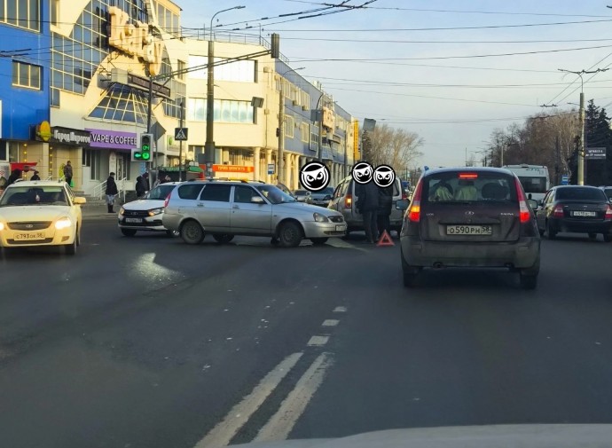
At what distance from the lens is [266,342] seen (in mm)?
7629

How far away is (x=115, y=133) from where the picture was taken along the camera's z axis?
1914 inches

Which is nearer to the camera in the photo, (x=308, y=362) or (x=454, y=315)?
(x=308, y=362)

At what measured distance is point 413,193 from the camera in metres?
11.3

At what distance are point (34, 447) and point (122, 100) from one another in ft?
158

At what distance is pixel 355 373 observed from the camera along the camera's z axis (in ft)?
20.5

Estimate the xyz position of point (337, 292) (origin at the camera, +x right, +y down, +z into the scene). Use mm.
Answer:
(451, 978, 11078)

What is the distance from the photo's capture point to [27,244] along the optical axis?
1548 cm

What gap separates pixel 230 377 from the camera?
20.4 feet

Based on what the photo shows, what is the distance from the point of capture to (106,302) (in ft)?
33.4

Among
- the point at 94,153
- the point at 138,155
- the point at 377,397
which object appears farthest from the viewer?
the point at 94,153

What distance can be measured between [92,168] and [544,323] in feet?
144

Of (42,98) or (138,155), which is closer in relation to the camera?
(138,155)

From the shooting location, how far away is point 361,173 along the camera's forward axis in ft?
66.8

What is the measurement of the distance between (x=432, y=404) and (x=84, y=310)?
5.55m

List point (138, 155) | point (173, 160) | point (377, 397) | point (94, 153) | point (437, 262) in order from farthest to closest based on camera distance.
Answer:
point (173, 160), point (94, 153), point (138, 155), point (437, 262), point (377, 397)

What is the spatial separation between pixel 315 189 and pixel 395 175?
18451 millimetres

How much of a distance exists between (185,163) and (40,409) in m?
55.4

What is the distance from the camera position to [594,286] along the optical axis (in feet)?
38.1

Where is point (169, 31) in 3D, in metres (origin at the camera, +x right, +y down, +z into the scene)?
(-10.77, -15.23, 61.19)

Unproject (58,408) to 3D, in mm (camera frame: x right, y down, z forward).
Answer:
(-1684, 1258, 5273)

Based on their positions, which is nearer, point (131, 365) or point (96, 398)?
point (96, 398)

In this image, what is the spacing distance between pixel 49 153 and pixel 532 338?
39021 mm
